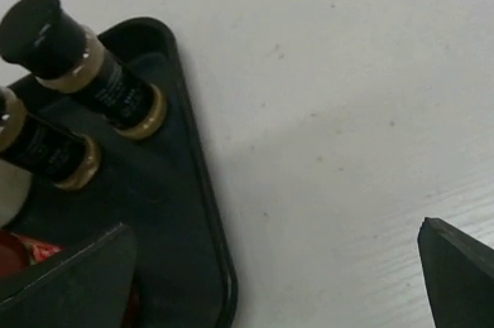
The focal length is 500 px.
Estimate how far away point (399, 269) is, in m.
0.249
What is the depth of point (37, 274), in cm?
10.2
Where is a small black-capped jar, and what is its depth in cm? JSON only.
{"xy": [39, 38], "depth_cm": 24.4}
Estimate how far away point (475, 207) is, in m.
0.247
